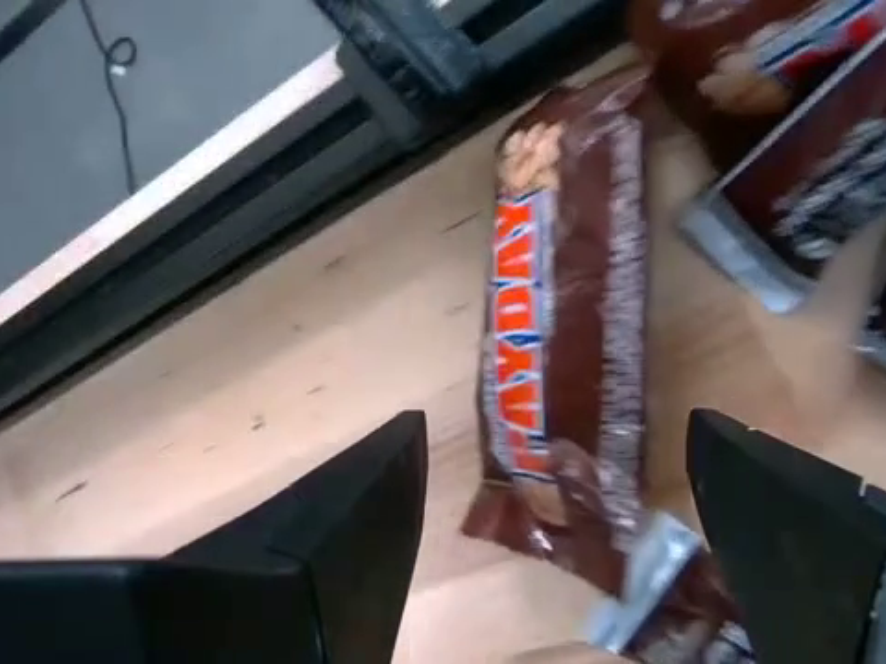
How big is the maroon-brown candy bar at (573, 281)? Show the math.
True size: about 9.4 cm
Opposite edges: (547, 557), (593, 83)
Size in the image = sqrt((593 - 547)^2 + (557 - 83)^2) = 476 px
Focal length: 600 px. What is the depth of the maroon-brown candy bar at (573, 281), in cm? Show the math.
Depth = focal length * true size / size in the image = 600 * 9.4 / 476 = 11.8 cm
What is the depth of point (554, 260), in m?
0.12
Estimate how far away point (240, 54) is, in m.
1.25
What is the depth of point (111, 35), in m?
1.36
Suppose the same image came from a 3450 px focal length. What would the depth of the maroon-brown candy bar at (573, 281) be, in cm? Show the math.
Depth = focal length * true size / size in the image = 3450 * 9.4 / 476 = 68.1 cm
